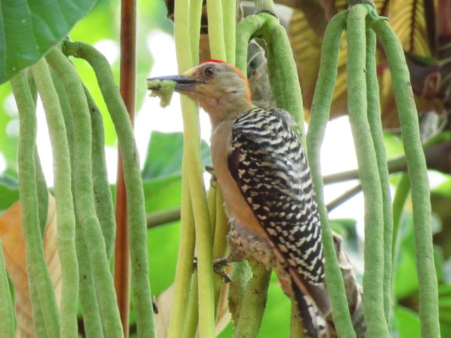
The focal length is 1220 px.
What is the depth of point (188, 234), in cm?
50.4
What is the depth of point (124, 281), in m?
0.570
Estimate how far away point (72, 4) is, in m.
0.469
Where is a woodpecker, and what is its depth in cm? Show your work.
Position in the image: (261, 180)
Edge pixels: (210, 60), (318, 334)
Span in pixels = √((318 − 210)² + (334 − 60)²) = 295 px
Actual span ≈ 17.0 cm
Depth = focal length × actual span / span in pixels = 1220 × 17.0 / 295 = 70.3 cm
